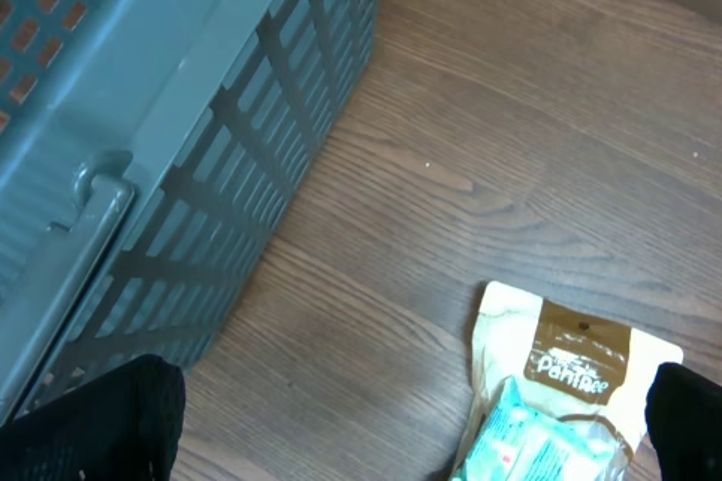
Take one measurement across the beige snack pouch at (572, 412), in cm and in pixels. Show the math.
True size ≈ 12.8 cm
Opposite edges: (473, 379), (641, 435)
Apparent size = √((641 − 473)² + (435 − 379)²) = 177 px
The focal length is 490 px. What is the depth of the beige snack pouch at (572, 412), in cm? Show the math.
Distance from the camera = focal length × true size / apparent size = 490 × 12.8 / 177 = 35.4 cm
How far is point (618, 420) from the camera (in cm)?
34.9
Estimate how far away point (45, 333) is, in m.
0.160
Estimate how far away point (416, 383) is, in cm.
38.9
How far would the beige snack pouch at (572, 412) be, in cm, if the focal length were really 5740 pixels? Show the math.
Distance from the camera = focal length × true size / apparent size = 5740 × 12.8 / 177 = 415.1 cm
